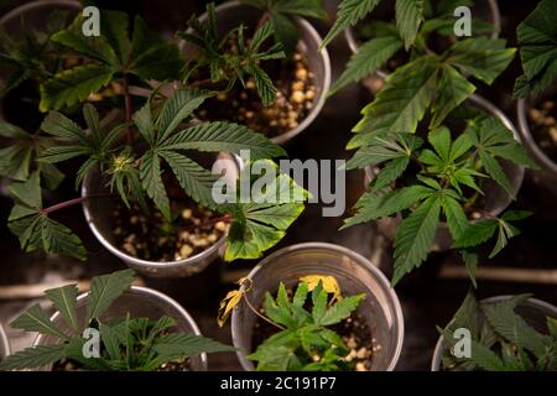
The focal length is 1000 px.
What depth does the camera see the cup with soil @ [136, 309] at?
24.3 in

i need the depth for the point at [62, 275]
26.4 in

How long would a straight line from the reddish stem @ [69, 203] to the cannabis plant @ [150, 171] be?
2.6 in

the depth at the reddish stem @ [69, 203]?
22.3 in

Could you estimate how far the yellowing leaf @ [232, 301] is from the camera?
21.5 in

What is the depth value of the point at [438, 161]?
21.6 in

